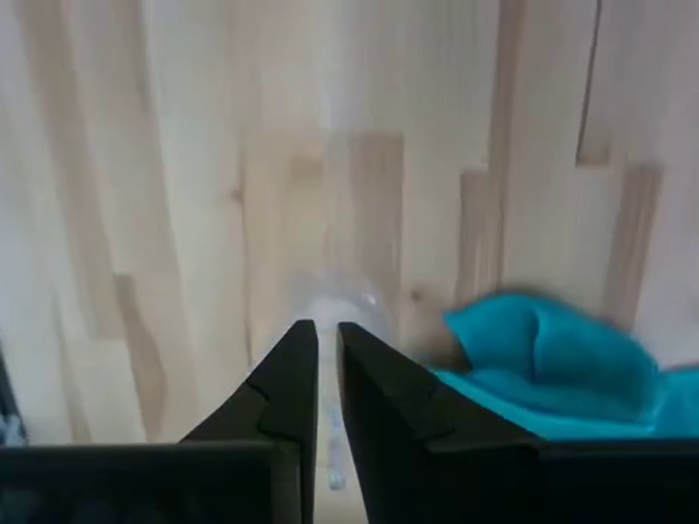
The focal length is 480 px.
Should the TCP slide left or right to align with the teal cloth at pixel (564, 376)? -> From what I can see, right.
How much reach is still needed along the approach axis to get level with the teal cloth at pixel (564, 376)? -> 13.3 cm along the approach axis.
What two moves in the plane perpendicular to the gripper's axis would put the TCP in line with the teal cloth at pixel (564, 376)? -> The gripper should go 14.5 cm right and 10.0 cm down.
